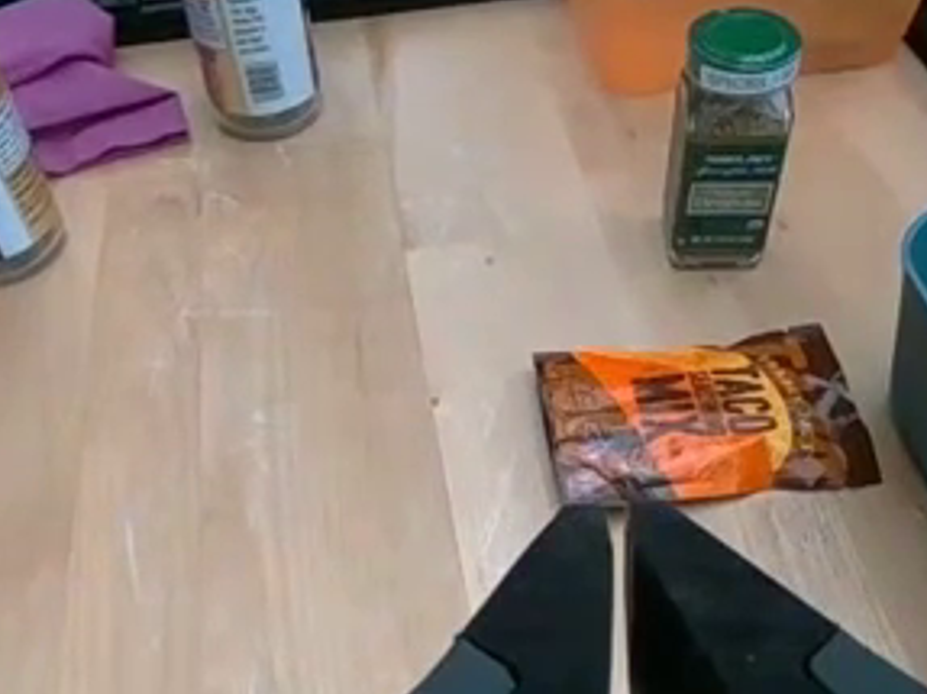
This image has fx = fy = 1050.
Prompt: Using the camera axes x right, y down, z forward, what are the x, y, z coordinates of the packet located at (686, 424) in millimetres?
Response: (67, 23, 396)

Prompt: Hey, could you tell me where the green-lidded jar sits relative to the gripper camera? Give me x, y, z in millimetres, with the axes defined as x right, y down, z forward.
Response: (89, -89, 420)

